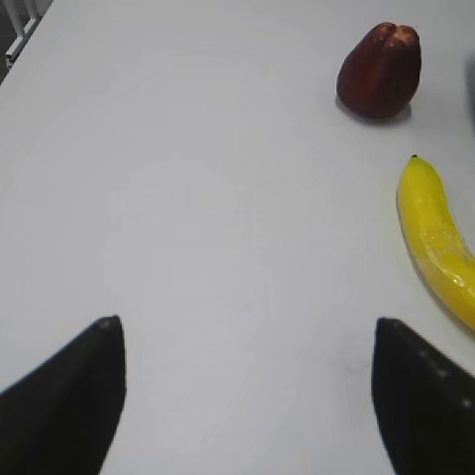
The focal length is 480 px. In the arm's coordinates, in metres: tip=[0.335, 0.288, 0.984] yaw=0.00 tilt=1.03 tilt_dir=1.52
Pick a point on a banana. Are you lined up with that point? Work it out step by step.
Banana: at (465, 272)
Where the gripper would land, going straight down: below the image
Offset right in the image ≈ 0.183 m
Offset up in the image ≈ 0.153 m
Image right, in the arm's axes = (cos(yaw), sin(yaw)) = (cos(0.00), sin(0.00)) = (1.000, 0.000)
Image up, in the arm's axes = (-sin(yaw), cos(yaw)) = (0.000, 1.000)
Move = offset right · image right + offset up · image up = 0.183 · (1.000, 0.000) + 0.153 · (0.000, 1.000) = (0.183, 0.153) m
New position = tip + move = (0.335, 0.288) + (0.183, 0.153) = (0.518, 0.441) m
Length of the move = √(0.183² + 0.153²) = 0.239 m
Lined up (within 0.02 m)? 0.239 ≥ 0.02, so no
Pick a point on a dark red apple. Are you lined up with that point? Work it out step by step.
Dark red apple: at (378, 72)
Where the gripper would land, going straight down: below the image
Offset right in the image ≈ 0.135 m
Offset up in the image ≈ 0.340 m
Image right, in the arm's axes = (cos(yaw), sin(yaw)) = (cos(0.00), sin(0.00)) = (1.000, 0.000)
Image up, in the arm's axes = (-sin(yaw), cos(yaw)) = (0.000, 1.000)
Move = offset right · image right + offset up · image up = 0.135 · (1.000, 0.000) + 0.340 · (0.000, 1.000) = (0.135, 0.340) m
New position = tip + move = (0.335, 0.288) + (0.135, 0.340) = (0.470, 0.628) m
Length of the move = √(0.135² + 0.340²) = 0.366 m
Lined up (within 0.02 m)? 0.366 ≥ 0.02, so no
